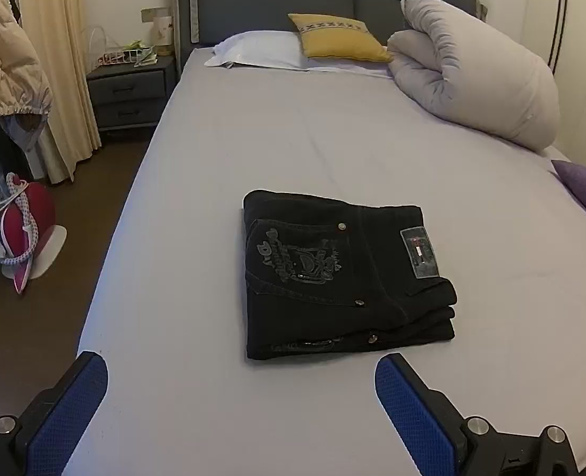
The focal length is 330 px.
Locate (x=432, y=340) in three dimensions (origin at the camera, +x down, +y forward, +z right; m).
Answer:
(0.116, 0.351, 0.169)

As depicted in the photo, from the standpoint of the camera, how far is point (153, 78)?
1.462 metres

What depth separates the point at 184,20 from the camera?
1474 millimetres

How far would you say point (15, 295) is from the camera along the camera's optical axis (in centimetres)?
92.3

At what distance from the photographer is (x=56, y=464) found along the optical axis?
0.179ft

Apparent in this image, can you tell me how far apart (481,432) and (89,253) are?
4.487 feet

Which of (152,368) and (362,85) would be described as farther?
(362,85)

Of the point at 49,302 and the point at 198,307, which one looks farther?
the point at 49,302

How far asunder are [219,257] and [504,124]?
111.2 centimetres

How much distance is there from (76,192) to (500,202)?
1.754m

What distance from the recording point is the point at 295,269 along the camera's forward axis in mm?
382

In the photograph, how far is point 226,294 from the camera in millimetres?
375

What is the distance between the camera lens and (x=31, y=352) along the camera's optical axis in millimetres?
783

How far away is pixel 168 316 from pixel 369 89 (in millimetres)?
1157

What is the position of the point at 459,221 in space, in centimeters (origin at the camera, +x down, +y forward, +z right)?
(-3.6, 55.7, 31.3)

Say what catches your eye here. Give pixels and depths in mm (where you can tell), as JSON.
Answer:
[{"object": "wire basket", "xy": [121, 56]}, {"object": "grey bed sheet", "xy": [303, 450], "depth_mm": 249}]

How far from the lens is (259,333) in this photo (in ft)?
1.030

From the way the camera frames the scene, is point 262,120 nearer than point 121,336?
No
